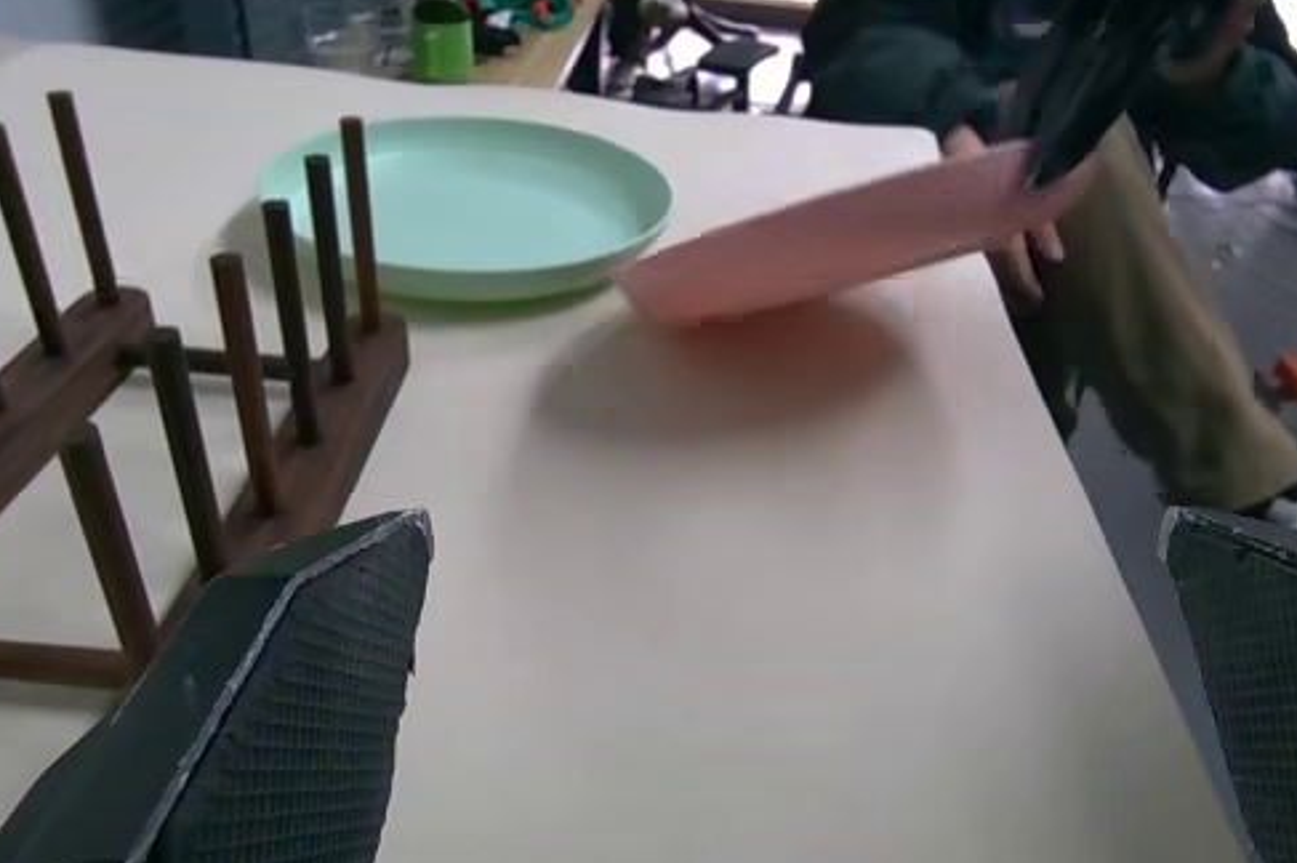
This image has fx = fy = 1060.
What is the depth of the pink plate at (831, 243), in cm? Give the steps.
Physical span ≈ 15.3 cm
Edges: (635, 303), (1022, 186)
Apparent span = sqrt((1022 - 635)^2 + (303 - 186)^2) = 404 px
Distance from the camera = focal length * physical span / apparent span = 1060 * 15.3 / 404 = 40.1 cm
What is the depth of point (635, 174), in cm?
55.8
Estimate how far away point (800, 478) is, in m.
0.369
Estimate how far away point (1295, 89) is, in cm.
89.4
